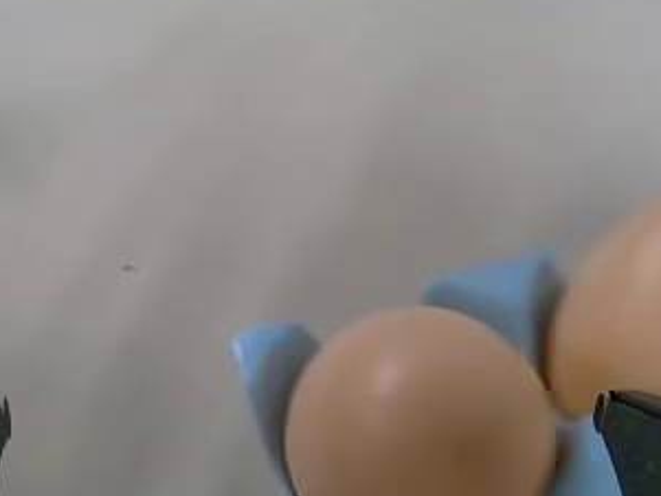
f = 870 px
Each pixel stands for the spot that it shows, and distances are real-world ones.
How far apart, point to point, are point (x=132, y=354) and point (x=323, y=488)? 92 millimeters
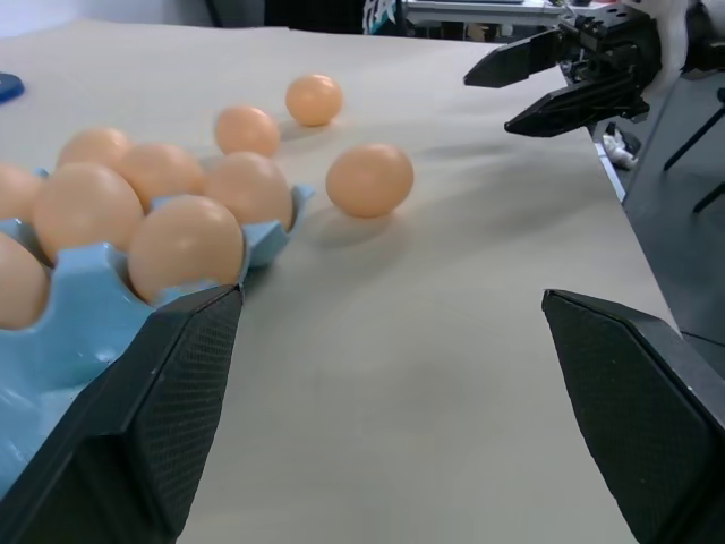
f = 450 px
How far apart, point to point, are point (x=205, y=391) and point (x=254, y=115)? 256 millimeters
